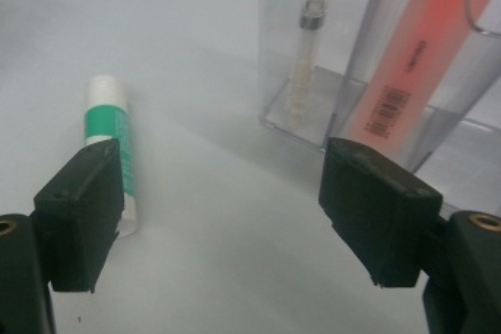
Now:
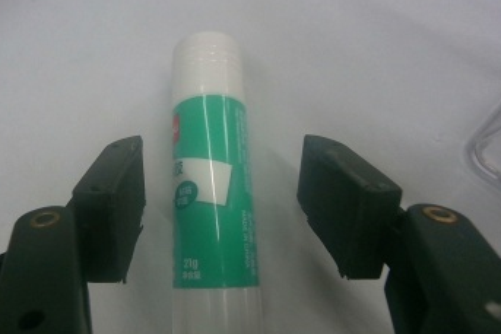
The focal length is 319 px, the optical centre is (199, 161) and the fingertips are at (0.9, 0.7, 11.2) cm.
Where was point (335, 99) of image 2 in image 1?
[188, 104]
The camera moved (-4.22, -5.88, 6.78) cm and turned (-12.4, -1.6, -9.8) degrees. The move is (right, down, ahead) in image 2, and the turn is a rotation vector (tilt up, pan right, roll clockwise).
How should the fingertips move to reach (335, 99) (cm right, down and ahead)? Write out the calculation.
Match in image 1: (188, 104)
Lens distortion: small
Corrected for the turn = (188, 104) rotated by (12.4, 1.6, 9.8) degrees = (213, 29)
Disparity in x = 213 - 335 = -122 px
Pixels from centre = 213 - 199 = 14 px
Depth = (focal length * move right - pixels from centre * move ahead) / disparity = (319 * (-4.22) - 14 * 6.78) / (-122) = (-1346.18 - 94.92) / (-122) = -1441.1 / (-122) = 11.8 cm
Right of the camera = (x - centre x) * depth / focal length = (335 - 199) * 11.8 / 319 = 5.0 cm
Down from the camera = (y - centre y) * depth / focal length = (99 - 161) * 11.8 / 319 = -2.3 cm
Offset = (right, down, depth) - fingertips = (5.0, -2.3, 11.8) - (0.9, 0.7, 11.2) = (4.1, -3.0, 0.6) cm
Is that point where the fingertips would close? no
